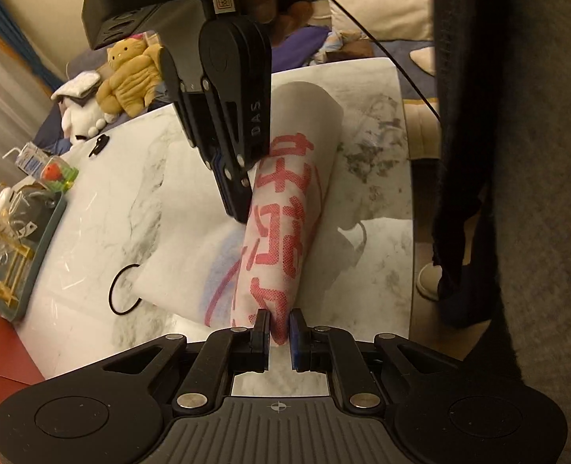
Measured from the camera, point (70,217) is 16.9 inches away.
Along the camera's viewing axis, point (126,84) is 51.8 inches out.
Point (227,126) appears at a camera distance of 6.4 inches.
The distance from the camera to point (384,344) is 3.6 inches.
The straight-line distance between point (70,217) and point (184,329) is 14.5 inches.
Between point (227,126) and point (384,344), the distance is 5.5 inches.
